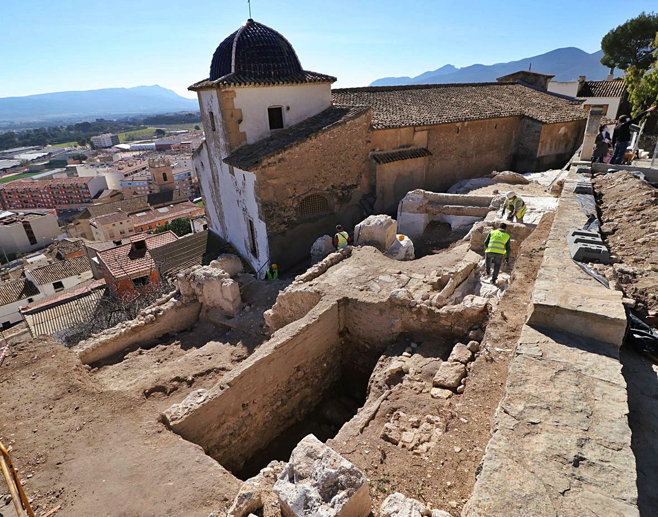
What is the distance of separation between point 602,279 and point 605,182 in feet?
19.5

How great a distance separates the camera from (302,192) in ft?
47.2

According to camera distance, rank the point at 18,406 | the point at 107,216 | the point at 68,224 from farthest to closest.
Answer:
the point at 68,224, the point at 107,216, the point at 18,406

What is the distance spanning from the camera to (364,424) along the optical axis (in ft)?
18.5

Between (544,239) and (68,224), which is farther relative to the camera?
(68,224)

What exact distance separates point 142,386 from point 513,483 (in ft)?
24.4

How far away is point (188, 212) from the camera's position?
4338 centimetres

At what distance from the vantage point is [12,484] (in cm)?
399

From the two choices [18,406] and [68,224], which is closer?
[18,406]

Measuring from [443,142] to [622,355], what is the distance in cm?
1674

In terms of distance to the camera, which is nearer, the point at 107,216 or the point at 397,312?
the point at 397,312

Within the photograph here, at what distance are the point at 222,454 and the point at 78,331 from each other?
1031 centimetres

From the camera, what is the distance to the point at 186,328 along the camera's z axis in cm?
1093

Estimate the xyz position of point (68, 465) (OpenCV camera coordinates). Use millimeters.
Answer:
(-3935, 3131, 5672)

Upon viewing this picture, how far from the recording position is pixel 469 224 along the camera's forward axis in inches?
520

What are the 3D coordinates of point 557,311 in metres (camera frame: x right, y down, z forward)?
(2.34, 0.54, 3.84)

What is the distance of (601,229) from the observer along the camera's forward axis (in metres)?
6.22

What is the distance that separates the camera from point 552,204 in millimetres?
12453

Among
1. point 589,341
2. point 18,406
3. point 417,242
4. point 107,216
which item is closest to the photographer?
point 589,341

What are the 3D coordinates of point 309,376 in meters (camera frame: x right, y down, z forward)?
(-0.41, 2.48, 7.93)

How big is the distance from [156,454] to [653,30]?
4477 centimetres

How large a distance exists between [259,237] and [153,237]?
11.0 meters

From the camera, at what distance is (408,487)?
167 inches
